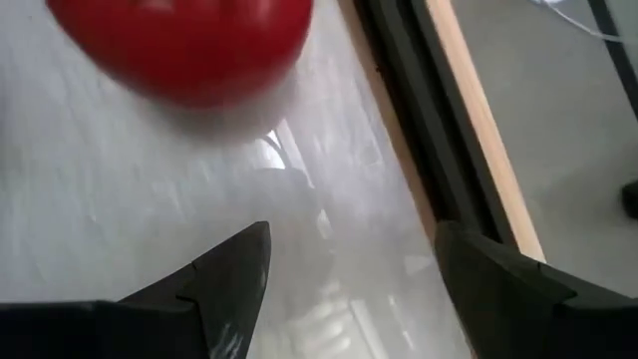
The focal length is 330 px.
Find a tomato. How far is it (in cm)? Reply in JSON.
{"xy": [197, 51], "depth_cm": 7.6}
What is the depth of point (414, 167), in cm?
13.7
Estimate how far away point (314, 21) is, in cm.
13.4
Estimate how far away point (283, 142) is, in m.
0.13
